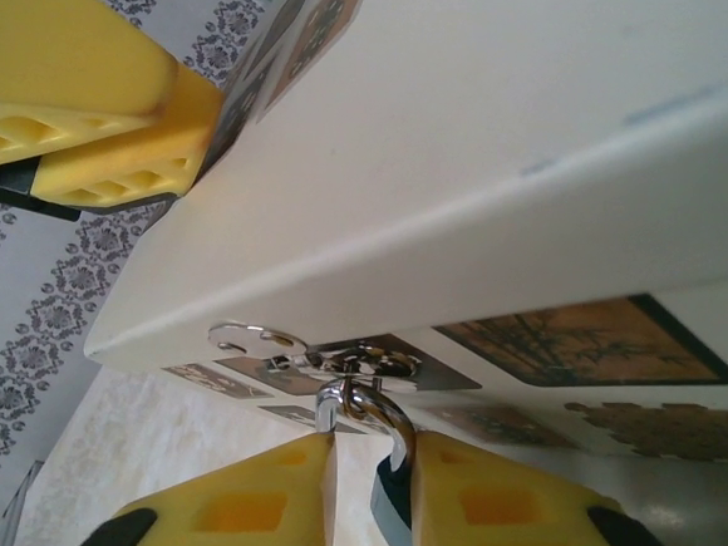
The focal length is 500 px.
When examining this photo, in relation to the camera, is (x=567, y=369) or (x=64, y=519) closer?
(x=567, y=369)

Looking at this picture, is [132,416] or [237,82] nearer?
[237,82]

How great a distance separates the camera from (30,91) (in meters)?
0.092

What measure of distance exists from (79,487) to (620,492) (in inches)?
18.00

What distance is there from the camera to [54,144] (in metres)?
0.110

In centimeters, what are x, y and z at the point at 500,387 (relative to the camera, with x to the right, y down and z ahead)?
(2.3, 1.9, 8.2)

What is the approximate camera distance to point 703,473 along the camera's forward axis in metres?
0.086

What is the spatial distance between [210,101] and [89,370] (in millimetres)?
677

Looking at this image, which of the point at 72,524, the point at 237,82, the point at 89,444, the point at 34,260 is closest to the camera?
the point at 237,82

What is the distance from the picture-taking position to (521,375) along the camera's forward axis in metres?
0.075

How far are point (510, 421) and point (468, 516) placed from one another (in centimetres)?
3.2

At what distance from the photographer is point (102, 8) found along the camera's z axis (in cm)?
9.5

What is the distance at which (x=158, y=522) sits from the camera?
6.1cm

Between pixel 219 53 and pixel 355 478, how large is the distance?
2.260ft

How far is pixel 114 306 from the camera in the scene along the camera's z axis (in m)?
0.143

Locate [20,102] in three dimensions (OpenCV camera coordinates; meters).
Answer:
(-0.064, -0.032, 0.091)

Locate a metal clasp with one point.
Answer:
(285, 362)

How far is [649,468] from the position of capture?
9.3cm
